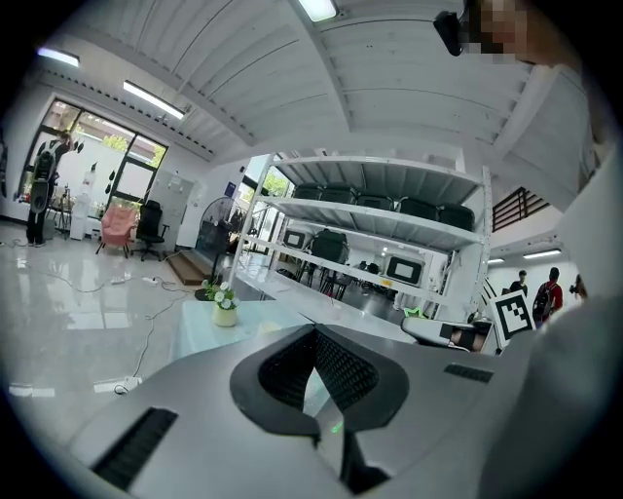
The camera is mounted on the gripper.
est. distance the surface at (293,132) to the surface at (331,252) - 7.3 feet
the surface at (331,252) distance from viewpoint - 4.1 feet
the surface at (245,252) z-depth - 17.2 feet
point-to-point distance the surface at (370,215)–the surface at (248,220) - 3.9 feet
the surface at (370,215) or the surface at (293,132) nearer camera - the surface at (370,215)
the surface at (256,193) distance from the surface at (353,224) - 3.5 feet
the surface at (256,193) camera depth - 4.8 feet
